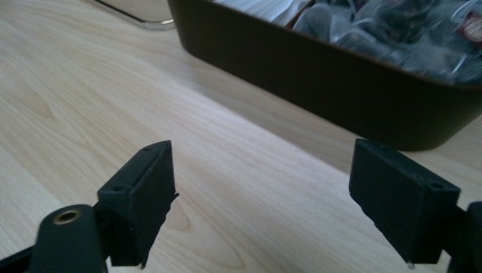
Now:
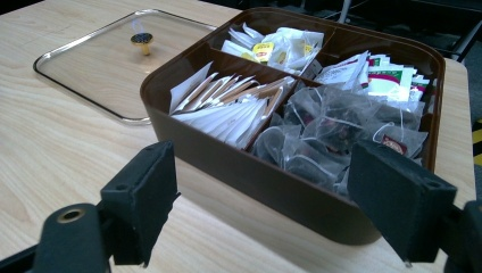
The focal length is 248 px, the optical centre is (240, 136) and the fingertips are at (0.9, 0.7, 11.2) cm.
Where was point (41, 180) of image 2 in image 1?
[61, 81]
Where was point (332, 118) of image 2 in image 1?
out of view
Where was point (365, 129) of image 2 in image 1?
[439, 9]
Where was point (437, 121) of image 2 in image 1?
out of view
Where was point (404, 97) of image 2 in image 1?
out of view
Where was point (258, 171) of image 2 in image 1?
[300, 52]
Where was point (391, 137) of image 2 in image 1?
[480, 14]
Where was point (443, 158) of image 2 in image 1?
out of view
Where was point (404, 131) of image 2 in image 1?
out of view
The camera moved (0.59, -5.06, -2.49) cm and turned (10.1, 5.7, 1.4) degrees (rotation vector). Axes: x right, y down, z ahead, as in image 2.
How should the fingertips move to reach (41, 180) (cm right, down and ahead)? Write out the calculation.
Same point in image 1: (61, 81)
Lens distortion: small
Without the rotation = (61, 81) rotated by (-10.1, -5.7, -1.4) degrees = (24, 128)
Shift in y = 128 - 180 = -52 px
Pixels from centre = 128 - 136 = -8 px
Depth = (focal length * move down - pixels from centre * move ahead) / shift = (248 * (-5.06) - (-8) * (-2.49)) / (-52) = (-1254.88 - 19.92) / (-52) = -1274.8 / (-52) = 24.5 cm
Right of the camera ≈ -19.9 cm
Down from the camera ≈ 4.4 cm
Offset = (right, down, depth) - fingertips = (-19.9, 4.4, 24.5) - (0.9, 0.7, 11.2) = (-20.8, 3.7, 13.3) cm
If I closed now, would that point be between the fingertips? no
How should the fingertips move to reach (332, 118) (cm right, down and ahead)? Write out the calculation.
Same point in image 1: out of view, so can't triangulate
Depth by eye ≈ 20.3 cm
Right of the camera = (x - centre x) * depth / focal length = (332 - 240) * 20.3 / 248 = 7.5 cm
Down from the camera = (y - centre y) * depth / focal length = (118 - 136) * 20.3 / 248 = -1.5 cm
Offset = (right, down, depth) - fingertips = (7.5, -1.5, 20.3) - (0.9, 0.7, 11.2) = (6.6, -2.2, 9.1) cm
If I closed now, would that point be between the fingertips? no
